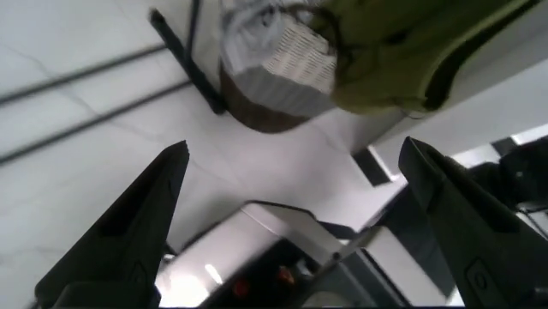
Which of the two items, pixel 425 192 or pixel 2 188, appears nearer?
pixel 425 192

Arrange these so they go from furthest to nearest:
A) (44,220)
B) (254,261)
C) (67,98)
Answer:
1. (67,98)
2. (44,220)
3. (254,261)

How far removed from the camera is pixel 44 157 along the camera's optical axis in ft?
2.23

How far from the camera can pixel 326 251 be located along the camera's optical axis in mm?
617

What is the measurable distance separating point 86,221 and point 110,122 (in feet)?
0.88

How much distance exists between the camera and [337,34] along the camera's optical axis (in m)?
0.52

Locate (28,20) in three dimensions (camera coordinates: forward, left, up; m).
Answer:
(0.763, 0.687, 0.382)

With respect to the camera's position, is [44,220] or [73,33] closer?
[44,220]

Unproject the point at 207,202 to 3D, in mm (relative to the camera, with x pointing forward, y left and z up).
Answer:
(798, 189, -135)

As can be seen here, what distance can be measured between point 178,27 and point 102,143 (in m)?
0.47

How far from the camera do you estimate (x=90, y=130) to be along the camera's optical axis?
0.74 metres

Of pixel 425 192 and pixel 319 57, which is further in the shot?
pixel 319 57

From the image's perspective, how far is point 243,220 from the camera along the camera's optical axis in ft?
1.87

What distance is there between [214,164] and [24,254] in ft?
1.59

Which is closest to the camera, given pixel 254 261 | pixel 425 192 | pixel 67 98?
pixel 425 192

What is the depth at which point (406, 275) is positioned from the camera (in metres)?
0.38

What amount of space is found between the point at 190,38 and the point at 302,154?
511mm

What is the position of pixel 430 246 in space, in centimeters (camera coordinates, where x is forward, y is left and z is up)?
(42.0, -24.1, -13.9)

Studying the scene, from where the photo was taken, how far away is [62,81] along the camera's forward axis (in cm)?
74.2

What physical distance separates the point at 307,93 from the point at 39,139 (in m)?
0.69

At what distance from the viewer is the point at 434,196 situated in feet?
0.60

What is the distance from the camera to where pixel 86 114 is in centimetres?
74.5

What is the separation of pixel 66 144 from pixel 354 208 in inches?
35.36
